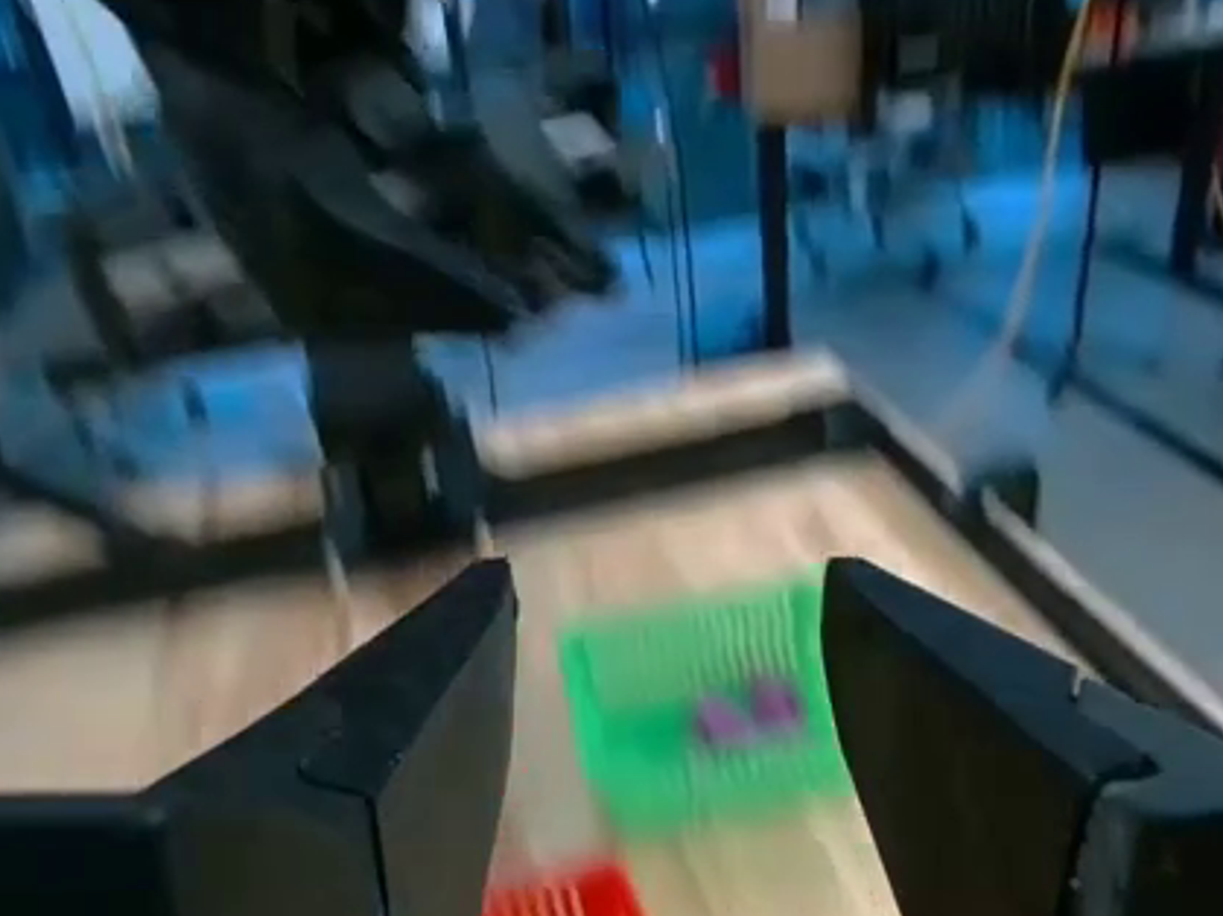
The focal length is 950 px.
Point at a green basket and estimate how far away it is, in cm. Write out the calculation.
Pixel: (649, 657)
Edges: (686, 603), (728, 812)
Apparent size = sqrt((728 - 686)^2 + (812 - 603)^2) = 213 px
Actual size: about 11.5 cm
Depth = focal length * actual size / apparent size = 950 * 11.5 / 213 = 51.3 cm
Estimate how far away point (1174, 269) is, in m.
3.07
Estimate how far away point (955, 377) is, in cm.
265.2
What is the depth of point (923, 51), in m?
2.12
